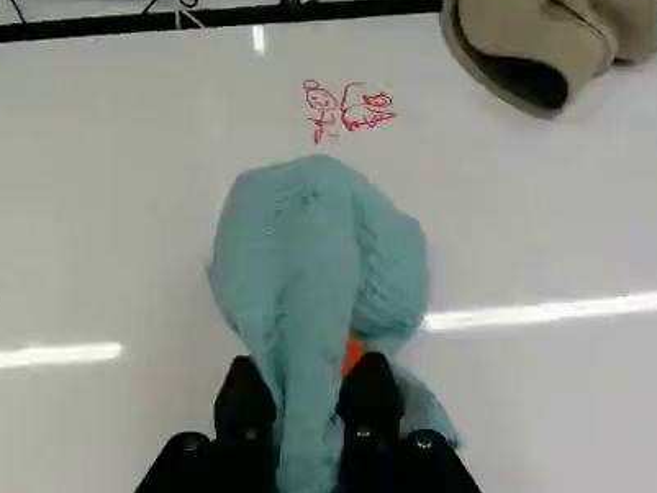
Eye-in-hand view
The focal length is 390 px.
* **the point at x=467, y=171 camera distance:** 30.5 centimetres
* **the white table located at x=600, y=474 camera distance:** 18.3 centimetres
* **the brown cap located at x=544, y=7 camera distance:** 41.0 centimetres
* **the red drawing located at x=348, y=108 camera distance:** 34.3 centimetres
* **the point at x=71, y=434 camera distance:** 17.5 centimetres
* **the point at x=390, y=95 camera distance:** 35.7 centimetres
